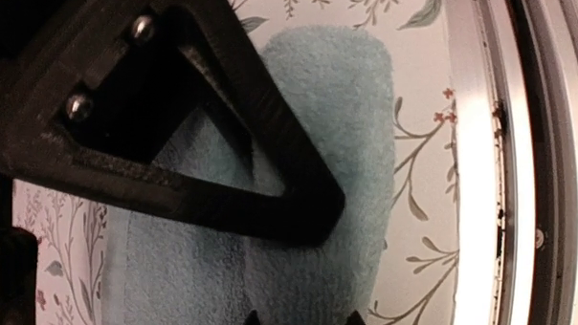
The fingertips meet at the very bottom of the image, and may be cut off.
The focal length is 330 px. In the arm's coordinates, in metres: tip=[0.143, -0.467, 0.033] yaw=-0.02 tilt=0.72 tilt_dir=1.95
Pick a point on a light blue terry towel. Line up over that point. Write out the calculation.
Light blue terry towel: pixel (335, 287)
Where the gripper would land: (304, 323)
Gap right in the picture ≈ 0.013 m
Gap up in the picture ≈ 0.015 m
Picture right, in the arm's axes = (cos(yaw), sin(yaw)) = (cos(-0.02), sin(-0.02)) = (1.000, -0.020)
Picture up, in the arm's axes = (-sin(yaw), cos(yaw)) = (0.020, 1.000)
Move = gap right × picture right + gap up × picture up = 0.013 × (1.000, -0.020) + 0.015 × (0.020, 1.000) = (0.013, 0.015) m
Target = tip + move = (0.143, -0.467) + (0.013, 0.015) = (0.156, -0.452) m
Distance to move = √(0.013² + 0.015²) = 0.01985 m
Lined up to begin with (within 0.02 m)? 0.01985 < 0.02, so yes
